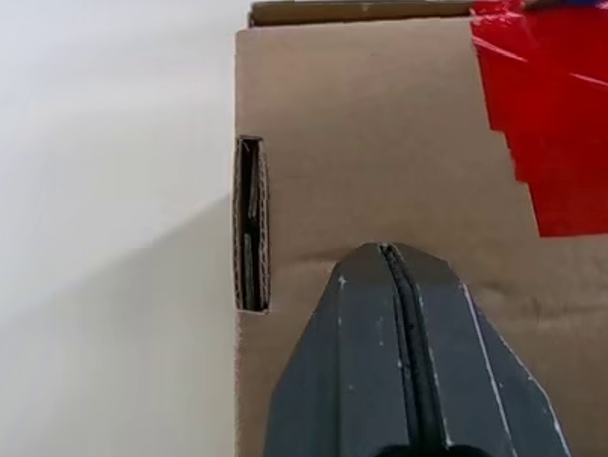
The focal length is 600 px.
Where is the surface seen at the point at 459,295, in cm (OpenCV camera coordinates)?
(2.0, 0.9, 7.5)

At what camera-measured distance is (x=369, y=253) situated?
0.298 ft

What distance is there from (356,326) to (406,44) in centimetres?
7.6

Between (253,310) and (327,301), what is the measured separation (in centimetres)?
2.6

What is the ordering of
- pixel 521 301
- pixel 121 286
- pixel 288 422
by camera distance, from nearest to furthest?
pixel 288 422 < pixel 521 301 < pixel 121 286

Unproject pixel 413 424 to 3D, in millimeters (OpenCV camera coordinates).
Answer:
(11, 20, 59)

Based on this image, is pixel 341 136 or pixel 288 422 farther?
pixel 341 136

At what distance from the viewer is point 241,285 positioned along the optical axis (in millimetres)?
103

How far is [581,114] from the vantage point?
0.114 meters

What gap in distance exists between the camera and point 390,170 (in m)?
0.111

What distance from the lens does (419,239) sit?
0.343ft

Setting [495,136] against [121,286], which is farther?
[121,286]

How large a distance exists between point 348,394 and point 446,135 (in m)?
0.068

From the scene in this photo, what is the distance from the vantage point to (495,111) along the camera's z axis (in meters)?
0.116

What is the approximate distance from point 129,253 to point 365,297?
0.103m

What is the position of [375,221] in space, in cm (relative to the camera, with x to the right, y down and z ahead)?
(1.3, -0.1, 10.6)

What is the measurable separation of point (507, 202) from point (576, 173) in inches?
0.60

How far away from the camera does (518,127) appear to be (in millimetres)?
114

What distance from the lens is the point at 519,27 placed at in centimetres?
12.5

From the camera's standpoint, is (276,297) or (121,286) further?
(121,286)

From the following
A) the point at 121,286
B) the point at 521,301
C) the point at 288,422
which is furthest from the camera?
the point at 121,286

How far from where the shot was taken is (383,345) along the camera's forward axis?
66 millimetres
